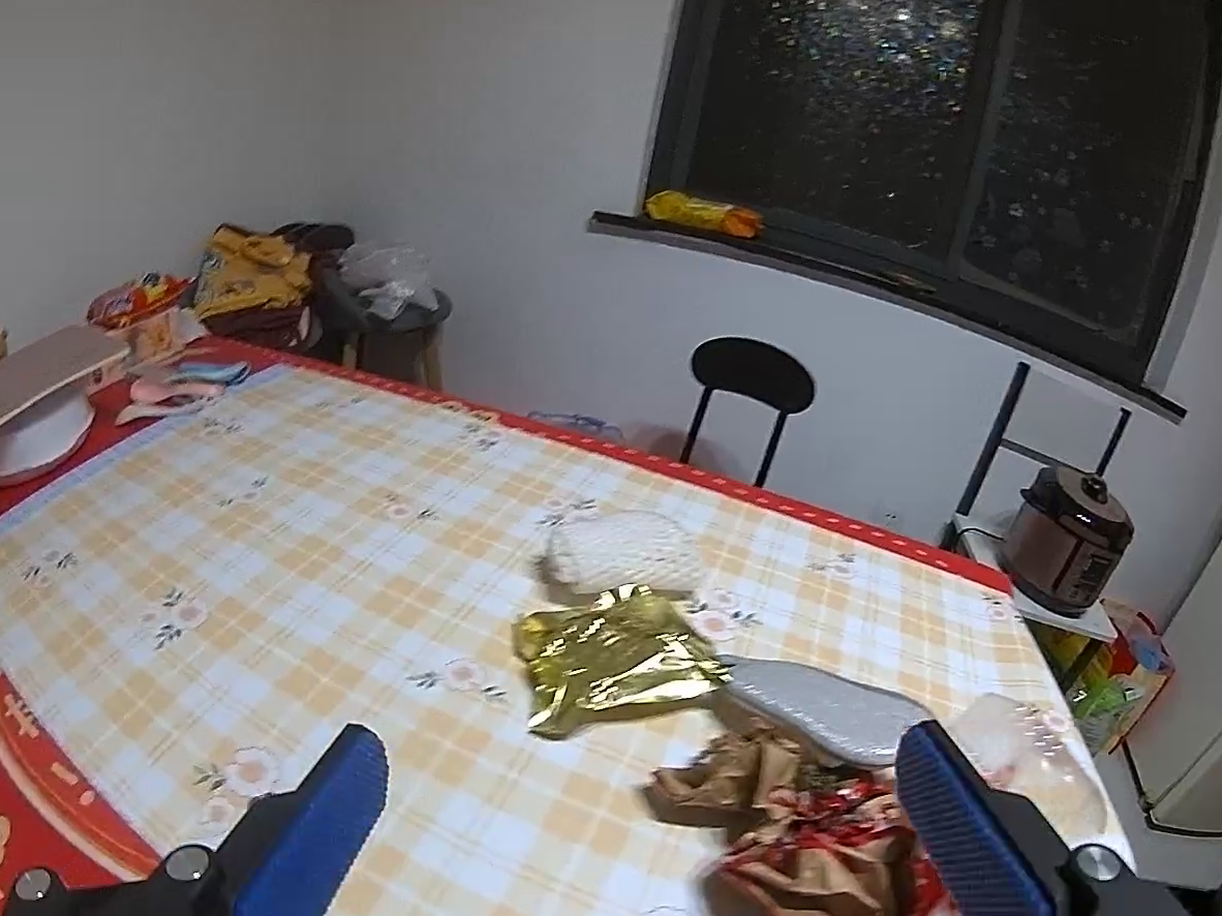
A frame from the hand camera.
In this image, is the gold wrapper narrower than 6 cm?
no
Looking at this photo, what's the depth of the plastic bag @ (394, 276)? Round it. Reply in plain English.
That's 119 cm.
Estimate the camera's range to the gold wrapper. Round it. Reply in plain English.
The camera is 44 cm from the gold wrapper.
